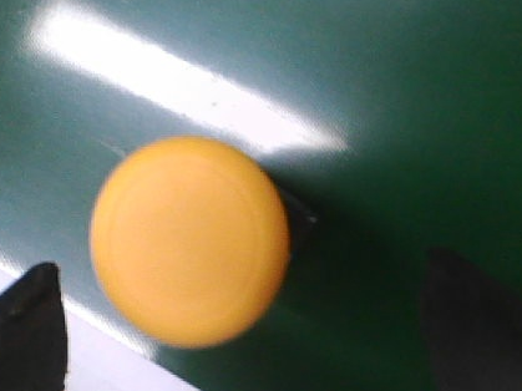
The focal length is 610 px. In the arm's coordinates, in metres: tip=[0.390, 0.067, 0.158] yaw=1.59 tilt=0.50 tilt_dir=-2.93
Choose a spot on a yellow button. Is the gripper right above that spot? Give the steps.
Yellow button: pixel (188, 222)
Going straight down, the gripper lands at: (254, 301)
Gap right in the picture ≈ -0.013 m
Gap up in the picture ≈ 0.016 m
Picture right, in the arm's axes = (cos(yaw), sin(yaw)) = (cos(1.59), sin(1.59)) = (-0.019, 1.000)
Picture up, in the arm's axes = (-sin(yaw), cos(yaw)) = (-1.000, -0.019)
Move = gap right × picture right + gap up × picture up = -0.013 × (-0.019, 1.000) + 0.016 × (-1.000, -0.019) = (-0.016, -0.013) m
Target = tip + move = (0.390, 0.067) + (-0.016, -0.013) = (0.374, 0.054) m
Length of the move = √((-0.016)² + (-0.013)²) = 0.021 m
Lined up (within 0.02 m)? 0.021 ≥ 0.02, so no
